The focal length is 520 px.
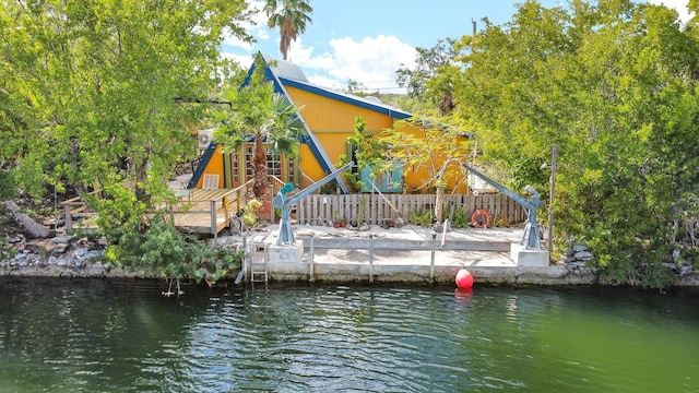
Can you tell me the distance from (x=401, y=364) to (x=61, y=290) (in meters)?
9.56

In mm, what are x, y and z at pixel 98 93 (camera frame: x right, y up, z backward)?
(-7038, 2898, -14555)

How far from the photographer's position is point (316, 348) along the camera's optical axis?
10.4 metres

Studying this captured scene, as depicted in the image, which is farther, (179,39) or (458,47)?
(458,47)

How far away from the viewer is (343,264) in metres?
14.1

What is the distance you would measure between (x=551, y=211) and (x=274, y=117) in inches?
360

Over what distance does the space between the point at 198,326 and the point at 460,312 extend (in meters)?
6.00

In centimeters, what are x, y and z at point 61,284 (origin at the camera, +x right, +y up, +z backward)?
(-796, -243, -1434)

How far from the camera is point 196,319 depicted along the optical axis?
1197cm

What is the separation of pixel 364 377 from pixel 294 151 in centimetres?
957

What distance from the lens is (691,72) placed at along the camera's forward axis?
13.4 m

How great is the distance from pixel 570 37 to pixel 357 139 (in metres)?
7.76

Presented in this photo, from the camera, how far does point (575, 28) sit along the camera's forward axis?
53.0ft

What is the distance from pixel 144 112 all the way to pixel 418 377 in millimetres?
9840

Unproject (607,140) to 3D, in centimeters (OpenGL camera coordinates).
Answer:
(643, 140, -1291)

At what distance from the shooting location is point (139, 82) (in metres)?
13.8

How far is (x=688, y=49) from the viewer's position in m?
13.1

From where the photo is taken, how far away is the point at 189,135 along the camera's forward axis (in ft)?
50.5

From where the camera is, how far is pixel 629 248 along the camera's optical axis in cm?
1370

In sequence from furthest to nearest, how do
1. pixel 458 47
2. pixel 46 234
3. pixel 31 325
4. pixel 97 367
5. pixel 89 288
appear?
pixel 458 47
pixel 46 234
pixel 89 288
pixel 31 325
pixel 97 367

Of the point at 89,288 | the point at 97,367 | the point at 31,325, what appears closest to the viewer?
the point at 97,367

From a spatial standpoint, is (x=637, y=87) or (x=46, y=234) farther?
(x=46, y=234)
